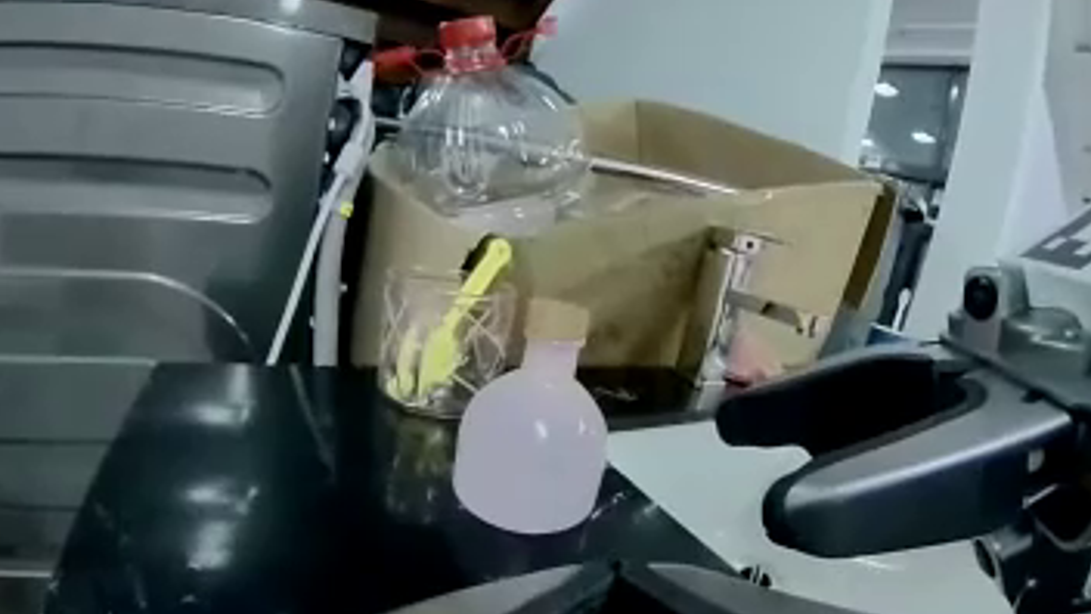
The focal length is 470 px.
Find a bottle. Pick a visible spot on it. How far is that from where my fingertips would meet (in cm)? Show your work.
Where the fingertips would meet: pixel (638, 540), depth ≈ 11.0 cm
Bottle: pixel (531, 448), depth ≈ 20.8 cm
Ahead = object depth − fingertip depth = 20.8 − 11.0 = 9.8 cm
Right of the fingertips ≈ -4.2 cm
Down from the fingertips ≈ 0.3 cm
Straight-line distance = √(ahead² + right² + down²) = √(9.8² + (-4.2)² + 0.3²) = 10.7 cm
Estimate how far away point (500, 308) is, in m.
0.328
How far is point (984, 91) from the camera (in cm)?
137.2
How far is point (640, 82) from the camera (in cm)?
154.3
